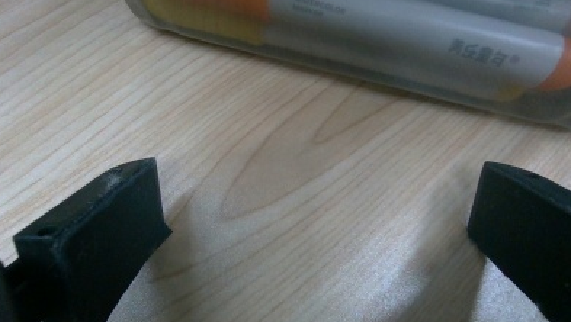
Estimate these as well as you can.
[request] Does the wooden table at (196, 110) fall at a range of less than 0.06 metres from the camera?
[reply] No
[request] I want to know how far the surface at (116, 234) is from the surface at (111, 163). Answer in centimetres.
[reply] 4.9
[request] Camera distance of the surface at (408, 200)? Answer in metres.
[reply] 0.104
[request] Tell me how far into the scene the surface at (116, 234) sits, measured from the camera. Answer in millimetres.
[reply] 67
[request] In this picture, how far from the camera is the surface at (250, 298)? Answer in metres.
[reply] 0.091
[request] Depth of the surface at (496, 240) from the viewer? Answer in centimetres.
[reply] 7.8
